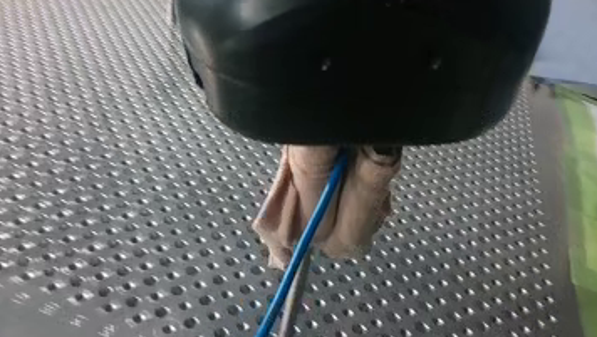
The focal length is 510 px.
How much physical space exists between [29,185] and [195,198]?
12.5 centimetres

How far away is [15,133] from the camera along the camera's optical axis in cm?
45.3

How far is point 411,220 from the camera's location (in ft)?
1.422

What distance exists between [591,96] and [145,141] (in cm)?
66.1

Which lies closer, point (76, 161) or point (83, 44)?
point (76, 161)

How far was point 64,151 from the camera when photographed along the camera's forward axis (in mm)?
443

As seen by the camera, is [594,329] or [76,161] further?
[76,161]

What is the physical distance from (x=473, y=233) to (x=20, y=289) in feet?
1.121

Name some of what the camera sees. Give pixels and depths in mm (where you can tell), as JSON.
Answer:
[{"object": "blue cable", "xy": [302, 254]}, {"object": "thin metal post", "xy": [292, 321], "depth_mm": 280}]

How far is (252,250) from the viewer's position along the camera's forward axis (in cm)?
37.3

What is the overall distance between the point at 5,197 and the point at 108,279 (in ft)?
0.387

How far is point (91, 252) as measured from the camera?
34.9 centimetres

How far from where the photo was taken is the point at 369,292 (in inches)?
13.99

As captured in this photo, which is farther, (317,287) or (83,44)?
(83,44)

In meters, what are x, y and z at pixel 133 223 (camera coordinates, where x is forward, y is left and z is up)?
(0.379, 0.122, -0.041)

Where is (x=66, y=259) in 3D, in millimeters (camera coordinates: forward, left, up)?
(340, 155, -60)

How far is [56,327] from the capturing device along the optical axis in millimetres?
295

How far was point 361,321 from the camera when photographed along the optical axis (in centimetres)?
33.3
